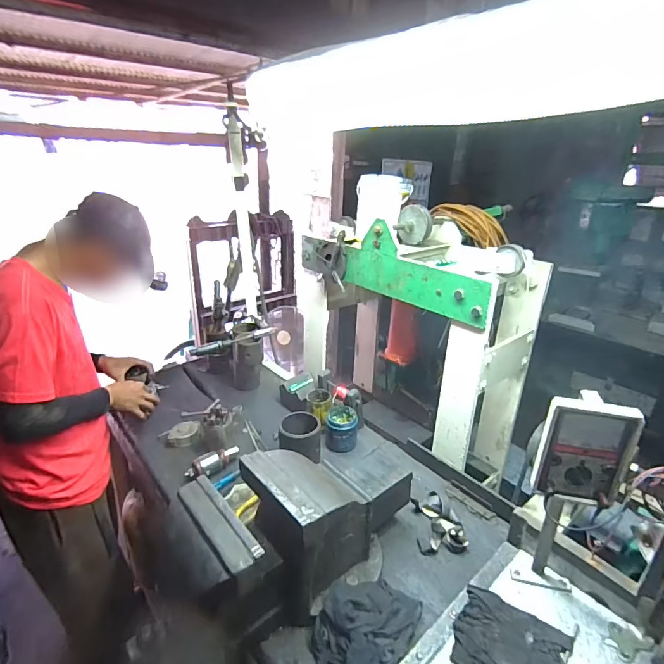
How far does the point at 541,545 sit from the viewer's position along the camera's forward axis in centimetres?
81.0

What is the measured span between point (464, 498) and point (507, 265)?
61.3 centimetres

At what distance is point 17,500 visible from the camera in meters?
0.996

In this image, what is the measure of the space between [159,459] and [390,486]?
70.1 cm

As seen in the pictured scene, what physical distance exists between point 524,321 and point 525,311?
0.038 meters

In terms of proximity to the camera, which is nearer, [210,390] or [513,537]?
[513,537]

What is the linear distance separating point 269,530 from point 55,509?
0.667 meters

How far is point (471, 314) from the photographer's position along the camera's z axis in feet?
3.364

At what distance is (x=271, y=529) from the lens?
29.47 inches

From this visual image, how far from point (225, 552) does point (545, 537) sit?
61.6cm

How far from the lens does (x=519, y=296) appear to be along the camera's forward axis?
1.234 m

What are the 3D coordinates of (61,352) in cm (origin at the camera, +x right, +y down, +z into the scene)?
(-65.7, 4.8, 99.8)

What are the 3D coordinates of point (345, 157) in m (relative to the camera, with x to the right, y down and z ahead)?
(0.095, -1.156, 2.663)

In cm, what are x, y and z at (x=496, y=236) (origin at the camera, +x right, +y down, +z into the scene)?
(52.9, -30.7, 128.8)

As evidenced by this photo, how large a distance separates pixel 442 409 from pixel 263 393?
2.085 feet

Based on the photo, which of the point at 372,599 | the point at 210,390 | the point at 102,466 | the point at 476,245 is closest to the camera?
the point at 372,599

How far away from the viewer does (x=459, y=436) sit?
1.198 metres

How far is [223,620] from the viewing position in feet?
2.086

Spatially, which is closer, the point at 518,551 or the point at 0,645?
the point at 518,551

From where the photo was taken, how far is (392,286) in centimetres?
121.9

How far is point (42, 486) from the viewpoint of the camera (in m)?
1.020

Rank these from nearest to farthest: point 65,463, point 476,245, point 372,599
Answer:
1. point 372,599
2. point 65,463
3. point 476,245

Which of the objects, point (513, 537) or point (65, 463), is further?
point (65, 463)
